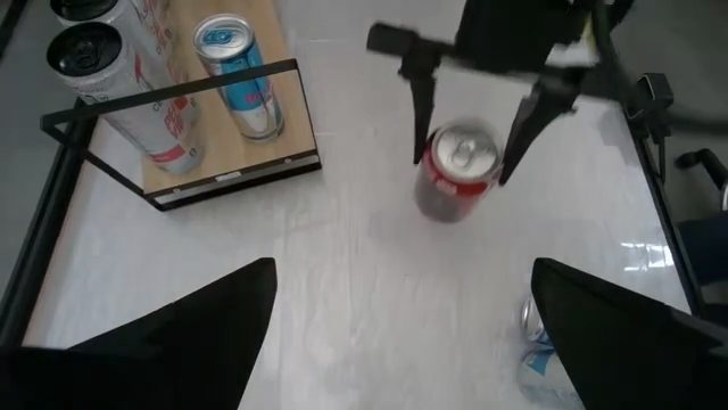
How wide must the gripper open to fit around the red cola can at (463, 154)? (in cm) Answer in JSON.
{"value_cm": 6.0}
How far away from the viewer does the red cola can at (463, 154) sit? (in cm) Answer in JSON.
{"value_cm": 28.1}
